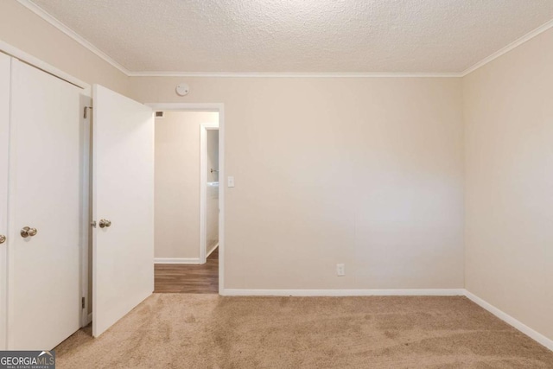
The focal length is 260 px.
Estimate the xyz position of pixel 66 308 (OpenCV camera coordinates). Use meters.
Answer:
(-1.61, 0.95, 1.97)

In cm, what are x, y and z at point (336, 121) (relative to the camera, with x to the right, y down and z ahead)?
(65, -68, 275)

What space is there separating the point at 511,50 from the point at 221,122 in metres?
2.69

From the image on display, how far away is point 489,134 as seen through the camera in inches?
95.5

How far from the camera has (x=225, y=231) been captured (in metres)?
2.76

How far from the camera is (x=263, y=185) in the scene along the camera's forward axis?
276cm

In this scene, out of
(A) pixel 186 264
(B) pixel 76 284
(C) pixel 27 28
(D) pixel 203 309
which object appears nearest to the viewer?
(C) pixel 27 28

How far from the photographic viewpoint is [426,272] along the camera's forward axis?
278 cm

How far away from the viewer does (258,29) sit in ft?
6.38

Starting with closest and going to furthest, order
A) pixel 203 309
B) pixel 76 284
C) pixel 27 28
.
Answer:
1. pixel 27 28
2. pixel 76 284
3. pixel 203 309

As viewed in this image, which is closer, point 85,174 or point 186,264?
point 85,174

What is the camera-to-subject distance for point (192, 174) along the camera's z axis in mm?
3936

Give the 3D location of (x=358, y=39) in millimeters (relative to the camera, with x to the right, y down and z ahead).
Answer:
(659, -1172, 2068)

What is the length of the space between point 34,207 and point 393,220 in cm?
307

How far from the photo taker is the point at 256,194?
2.77 meters

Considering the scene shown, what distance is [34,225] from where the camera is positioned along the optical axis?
66.6 inches

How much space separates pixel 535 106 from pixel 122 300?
3.81 meters

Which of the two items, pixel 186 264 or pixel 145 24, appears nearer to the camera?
pixel 145 24

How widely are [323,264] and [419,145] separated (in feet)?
5.40

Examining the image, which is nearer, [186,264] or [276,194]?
[276,194]

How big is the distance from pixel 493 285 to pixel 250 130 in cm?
280

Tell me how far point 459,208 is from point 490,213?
0.34m

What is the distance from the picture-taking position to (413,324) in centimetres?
221
